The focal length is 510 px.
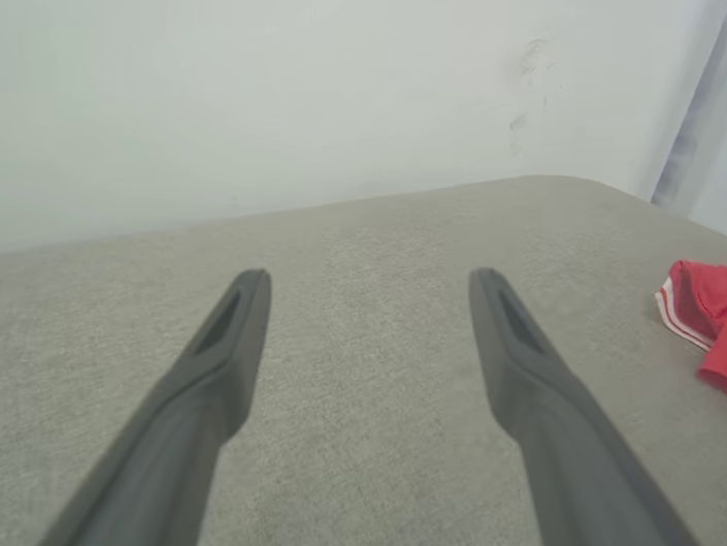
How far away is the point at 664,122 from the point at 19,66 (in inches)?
42.54

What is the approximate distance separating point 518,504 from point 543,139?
2.405 feet

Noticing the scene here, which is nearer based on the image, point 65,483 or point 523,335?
point 523,335

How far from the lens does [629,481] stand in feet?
0.200

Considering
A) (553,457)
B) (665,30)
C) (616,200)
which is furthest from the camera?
(665,30)

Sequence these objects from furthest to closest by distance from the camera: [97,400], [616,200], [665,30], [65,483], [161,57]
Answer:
1. [665,30]
2. [616,200]
3. [161,57]
4. [97,400]
5. [65,483]

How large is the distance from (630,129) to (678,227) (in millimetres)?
519

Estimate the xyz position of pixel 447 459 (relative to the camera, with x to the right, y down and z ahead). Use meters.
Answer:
(0.039, 0.085, 0.234)

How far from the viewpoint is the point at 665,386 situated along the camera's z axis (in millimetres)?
293

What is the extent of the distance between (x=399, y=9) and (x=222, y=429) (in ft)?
2.032

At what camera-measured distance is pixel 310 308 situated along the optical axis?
1.053ft

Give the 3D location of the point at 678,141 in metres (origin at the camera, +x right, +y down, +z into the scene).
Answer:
(0.683, -0.285, 1.047)

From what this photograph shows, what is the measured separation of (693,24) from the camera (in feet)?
2.897

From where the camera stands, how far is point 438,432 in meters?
0.246

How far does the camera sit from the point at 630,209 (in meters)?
0.546

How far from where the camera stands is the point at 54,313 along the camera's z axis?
0.982 feet

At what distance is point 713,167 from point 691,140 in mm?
82

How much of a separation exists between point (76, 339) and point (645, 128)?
3.415 ft

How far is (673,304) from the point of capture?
347 millimetres

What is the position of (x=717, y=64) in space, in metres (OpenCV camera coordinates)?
(0.709, -0.417, 0.948)

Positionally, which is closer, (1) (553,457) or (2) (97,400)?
(1) (553,457)

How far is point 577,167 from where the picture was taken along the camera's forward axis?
0.914 meters
